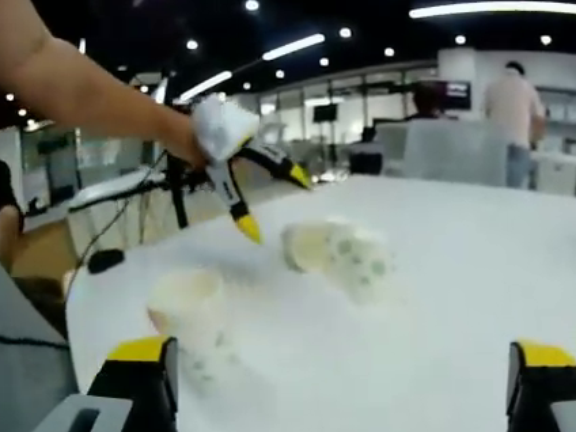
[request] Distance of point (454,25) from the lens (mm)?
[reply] About 3347 mm.
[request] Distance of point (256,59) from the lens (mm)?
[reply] About 5048 mm.
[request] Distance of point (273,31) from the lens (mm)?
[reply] About 4022 mm.
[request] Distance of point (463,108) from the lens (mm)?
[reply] About 2488 mm.
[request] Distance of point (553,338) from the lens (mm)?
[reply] About 184 mm.
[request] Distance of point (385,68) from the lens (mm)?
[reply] About 5090 mm.
